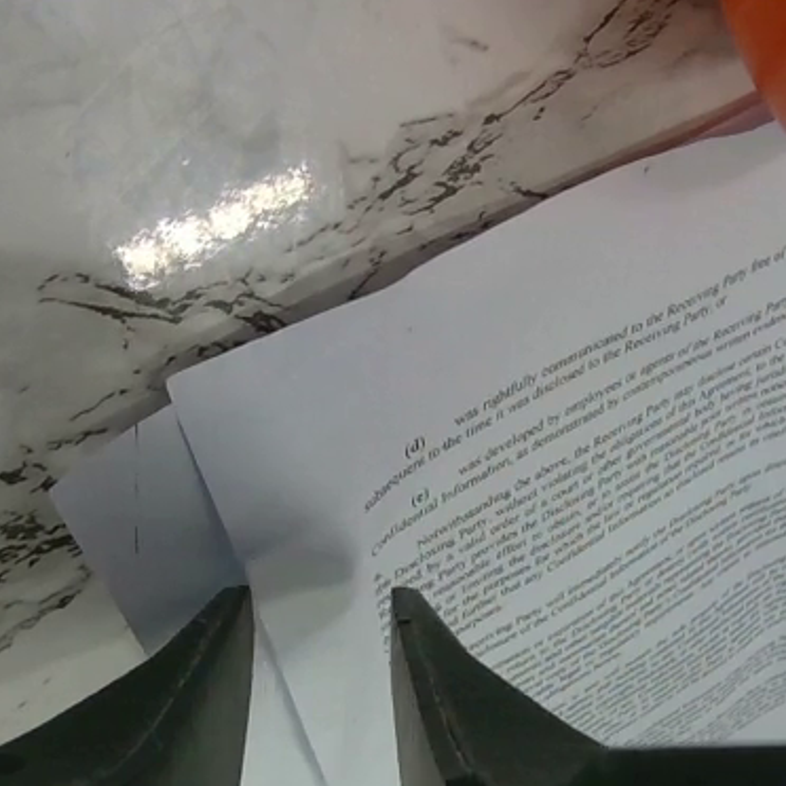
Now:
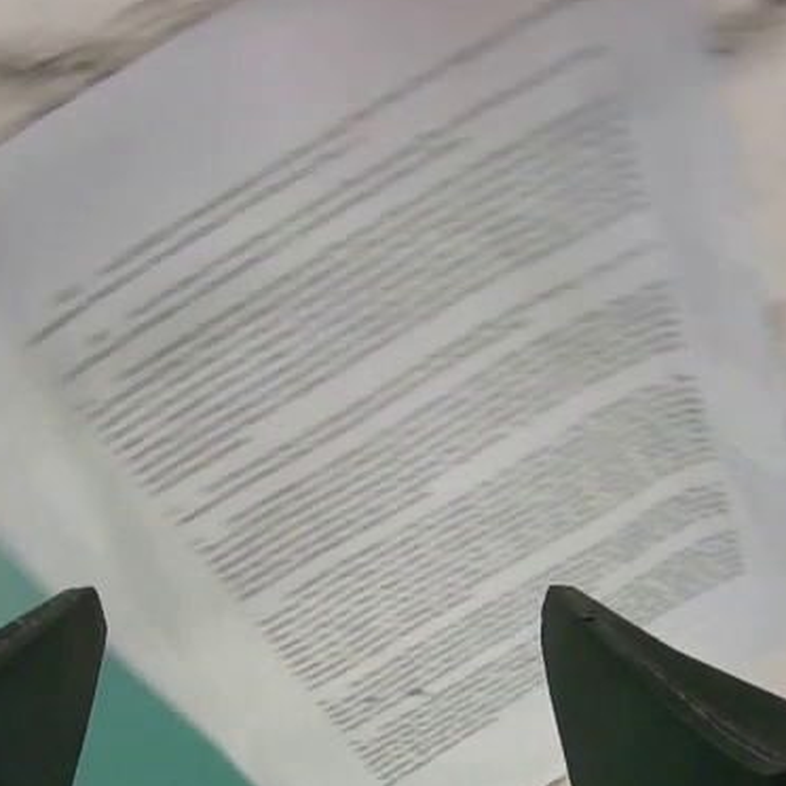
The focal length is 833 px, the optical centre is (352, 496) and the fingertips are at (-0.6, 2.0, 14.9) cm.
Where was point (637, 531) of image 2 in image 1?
[735, 676]
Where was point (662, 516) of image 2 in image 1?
[756, 661]
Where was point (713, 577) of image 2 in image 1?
[761, 710]
